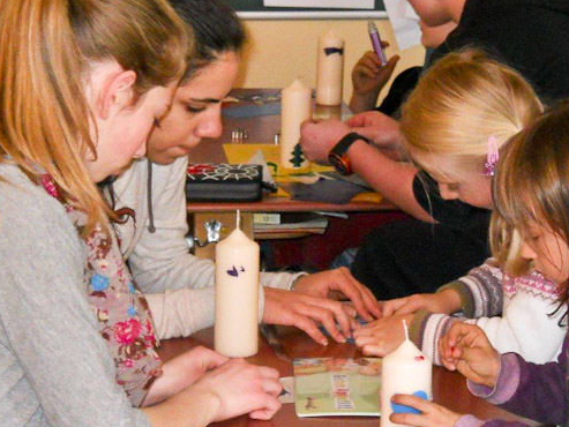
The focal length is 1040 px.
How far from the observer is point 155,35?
1.30 m

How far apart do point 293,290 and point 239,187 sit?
0.52m

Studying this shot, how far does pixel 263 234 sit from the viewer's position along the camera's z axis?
2649mm

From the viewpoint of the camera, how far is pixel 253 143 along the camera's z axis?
2865 mm

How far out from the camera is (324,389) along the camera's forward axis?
1391 mm

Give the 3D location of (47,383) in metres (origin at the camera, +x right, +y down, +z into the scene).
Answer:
(-0.25, 0.18, 1.12)

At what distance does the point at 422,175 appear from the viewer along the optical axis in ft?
6.98

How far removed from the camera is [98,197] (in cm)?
123

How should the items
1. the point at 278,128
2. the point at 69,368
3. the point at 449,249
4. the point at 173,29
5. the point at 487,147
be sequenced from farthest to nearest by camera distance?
the point at 278,128, the point at 449,249, the point at 487,147, the point at 173,29, the point at 69,368

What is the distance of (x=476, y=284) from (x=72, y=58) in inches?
35.1

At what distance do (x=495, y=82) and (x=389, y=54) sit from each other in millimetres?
2578

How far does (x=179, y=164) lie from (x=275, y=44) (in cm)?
234

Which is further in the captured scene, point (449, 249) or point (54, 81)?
point (449, 249)

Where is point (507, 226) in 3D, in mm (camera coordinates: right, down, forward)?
(333, 20, 1535)

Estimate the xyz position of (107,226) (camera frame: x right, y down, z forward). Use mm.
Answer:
(-221, 17, 1307)

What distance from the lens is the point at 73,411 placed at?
3.69ft

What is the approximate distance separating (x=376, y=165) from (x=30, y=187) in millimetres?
1252

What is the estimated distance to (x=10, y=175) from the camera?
115cm

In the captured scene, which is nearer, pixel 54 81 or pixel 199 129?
pixel 54 81

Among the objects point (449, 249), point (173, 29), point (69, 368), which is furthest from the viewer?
point (449, 249)

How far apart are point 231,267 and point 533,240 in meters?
0.44

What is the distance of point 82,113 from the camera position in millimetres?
1218

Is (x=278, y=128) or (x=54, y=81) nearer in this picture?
(x=54, y=81)
